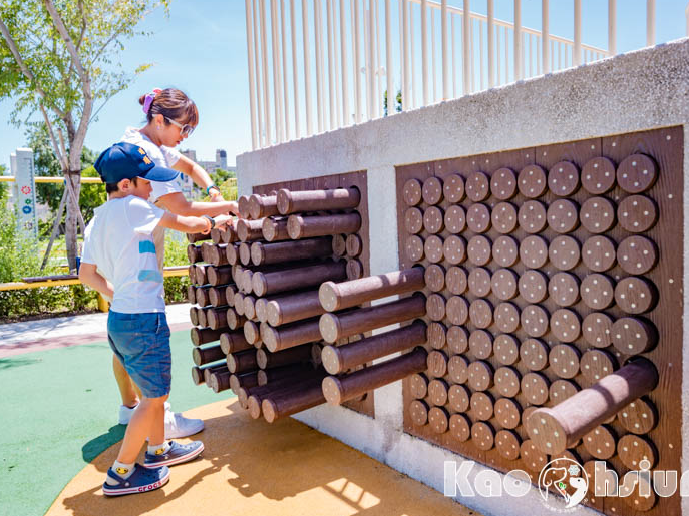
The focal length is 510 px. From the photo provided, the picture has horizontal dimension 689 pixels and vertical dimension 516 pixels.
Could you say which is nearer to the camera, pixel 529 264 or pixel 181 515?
pixel 529 264

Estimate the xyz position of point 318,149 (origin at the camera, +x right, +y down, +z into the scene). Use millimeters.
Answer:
(-173, -724, 3432)

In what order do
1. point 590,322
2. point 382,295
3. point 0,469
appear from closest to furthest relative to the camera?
1. point 590,322
2. point 382,295
3. point 0,469

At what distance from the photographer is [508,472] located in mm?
2404

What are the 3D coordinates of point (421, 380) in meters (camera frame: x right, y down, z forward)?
(0.43, 0.67, 2.81)

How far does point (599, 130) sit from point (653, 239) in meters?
0.46

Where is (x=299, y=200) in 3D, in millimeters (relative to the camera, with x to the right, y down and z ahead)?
(-249, -317, 2848)

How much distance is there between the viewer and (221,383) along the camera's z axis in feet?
11.4

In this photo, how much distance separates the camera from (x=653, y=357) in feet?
6.06

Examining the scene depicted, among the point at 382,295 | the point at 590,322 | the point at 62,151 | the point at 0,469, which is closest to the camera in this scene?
the point at 590,322

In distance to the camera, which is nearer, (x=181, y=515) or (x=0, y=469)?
(x=181, y=515)

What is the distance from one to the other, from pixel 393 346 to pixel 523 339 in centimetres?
64

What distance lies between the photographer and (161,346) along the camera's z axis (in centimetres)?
294

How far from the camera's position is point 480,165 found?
7.93 ft

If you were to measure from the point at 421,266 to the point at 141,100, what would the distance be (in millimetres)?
2229

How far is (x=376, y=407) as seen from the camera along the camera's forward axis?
318 cm

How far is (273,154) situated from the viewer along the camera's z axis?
3.90m

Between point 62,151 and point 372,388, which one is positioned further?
point 62,151

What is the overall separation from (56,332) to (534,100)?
25.0 ft

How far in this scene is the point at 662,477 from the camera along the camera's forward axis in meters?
1.83

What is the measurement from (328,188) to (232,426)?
6.25ft

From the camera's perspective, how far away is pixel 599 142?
1.96 meters

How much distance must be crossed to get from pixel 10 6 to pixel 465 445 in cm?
1128
